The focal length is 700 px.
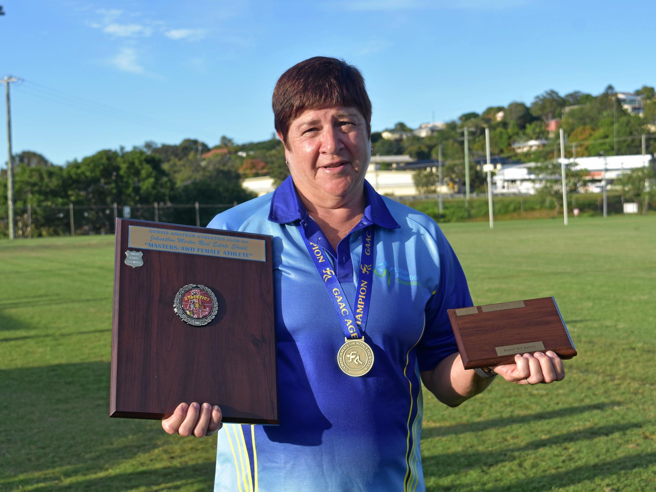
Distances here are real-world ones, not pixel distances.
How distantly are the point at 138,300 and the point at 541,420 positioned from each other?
436cm

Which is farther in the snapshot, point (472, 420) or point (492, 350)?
point (472, 420)

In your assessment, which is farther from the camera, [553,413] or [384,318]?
[553,413]

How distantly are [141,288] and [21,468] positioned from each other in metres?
3.44

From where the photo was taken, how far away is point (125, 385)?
1.82m

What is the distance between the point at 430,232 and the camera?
2.29 meters

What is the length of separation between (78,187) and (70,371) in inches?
1757

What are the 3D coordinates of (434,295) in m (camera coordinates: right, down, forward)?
(0.35, 0.16, 2.28)

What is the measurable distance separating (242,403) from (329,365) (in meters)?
0.27

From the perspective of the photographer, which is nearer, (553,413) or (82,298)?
(553,413)

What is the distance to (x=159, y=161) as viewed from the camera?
5404 cm

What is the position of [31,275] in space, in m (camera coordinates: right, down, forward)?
(-7.76, 0.77, 18.26)

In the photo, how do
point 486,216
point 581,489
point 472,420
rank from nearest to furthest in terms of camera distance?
point 581,489 → point 472,420 → point 486,216

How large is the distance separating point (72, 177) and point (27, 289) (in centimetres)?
3565

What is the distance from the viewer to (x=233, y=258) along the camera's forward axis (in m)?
2.04

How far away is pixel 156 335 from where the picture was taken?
6.28ft

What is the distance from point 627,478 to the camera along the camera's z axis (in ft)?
14.4

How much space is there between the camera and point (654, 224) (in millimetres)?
37702

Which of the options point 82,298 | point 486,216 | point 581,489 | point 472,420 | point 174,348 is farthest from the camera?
point 486,216

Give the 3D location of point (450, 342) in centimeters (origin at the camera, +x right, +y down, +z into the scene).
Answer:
(41, 32, 237)

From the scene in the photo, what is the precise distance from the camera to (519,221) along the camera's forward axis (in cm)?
5110

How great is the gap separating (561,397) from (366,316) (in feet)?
15.0

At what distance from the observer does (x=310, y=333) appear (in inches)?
80.1
